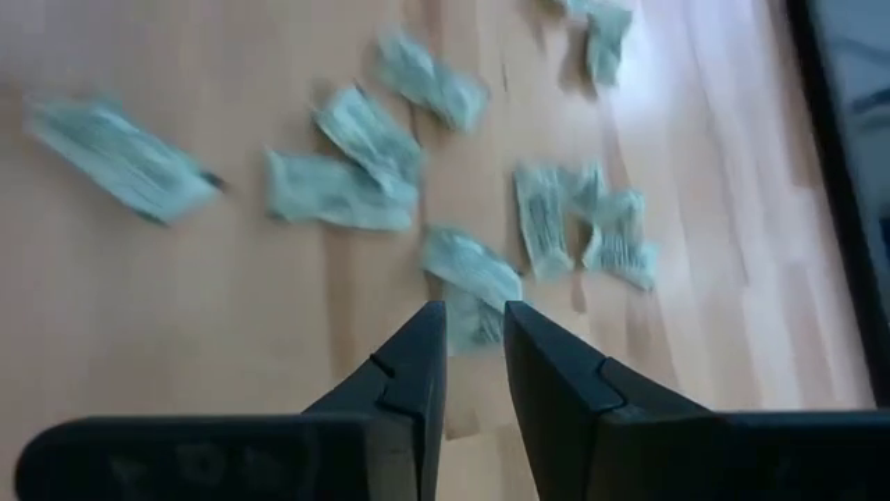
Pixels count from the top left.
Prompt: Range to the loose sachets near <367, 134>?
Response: 19.1 cm

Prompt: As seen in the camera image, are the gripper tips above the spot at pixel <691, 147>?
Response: no

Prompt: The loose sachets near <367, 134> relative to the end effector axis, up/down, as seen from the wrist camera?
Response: up 3.3 cm

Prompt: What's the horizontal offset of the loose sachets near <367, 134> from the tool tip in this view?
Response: left 4.1 cm

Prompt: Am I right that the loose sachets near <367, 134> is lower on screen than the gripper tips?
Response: no

